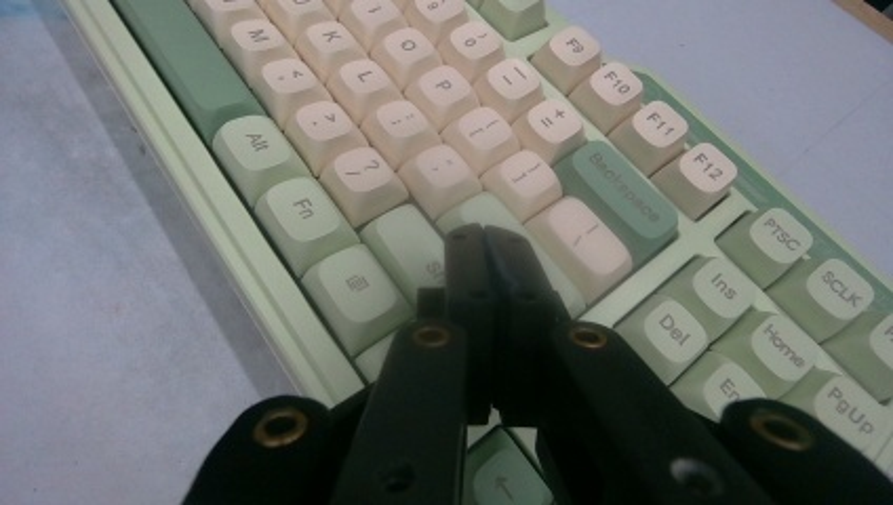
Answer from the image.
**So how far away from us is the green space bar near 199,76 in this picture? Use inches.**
4.9

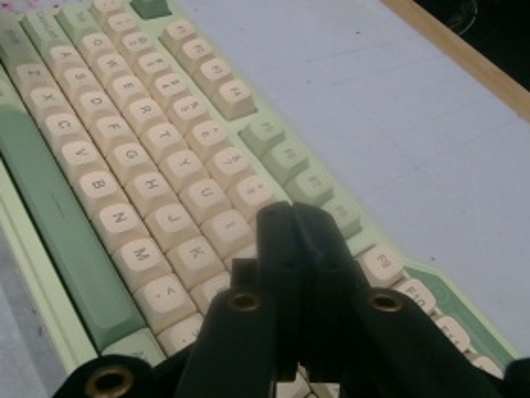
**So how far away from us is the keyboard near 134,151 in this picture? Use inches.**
7.2

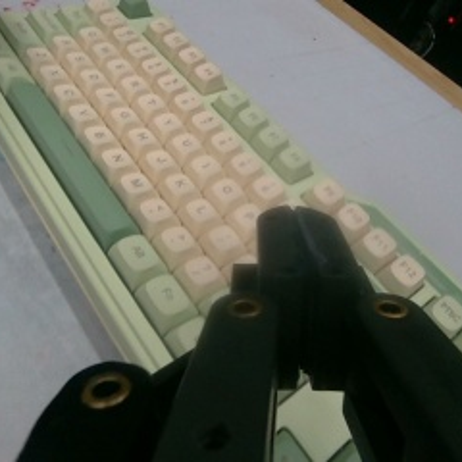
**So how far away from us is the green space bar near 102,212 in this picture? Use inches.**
7.4

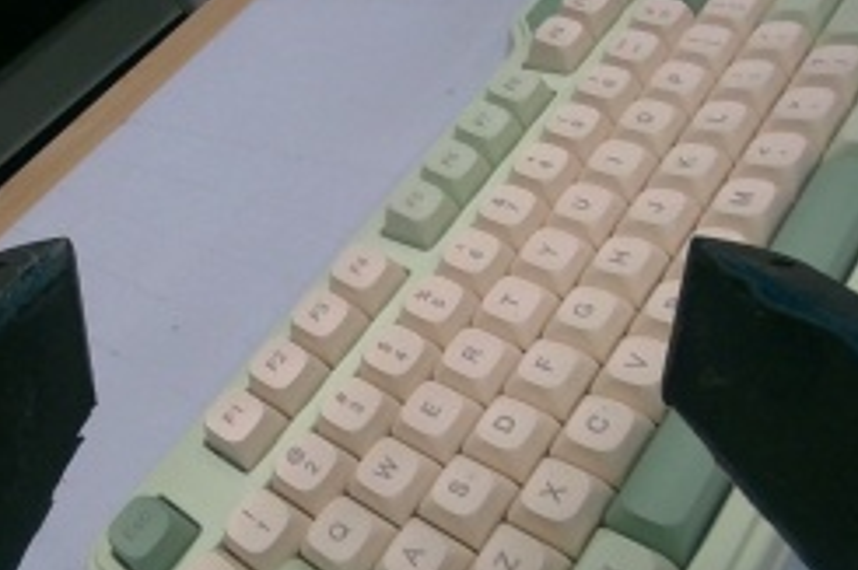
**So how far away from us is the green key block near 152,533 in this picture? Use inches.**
7.5

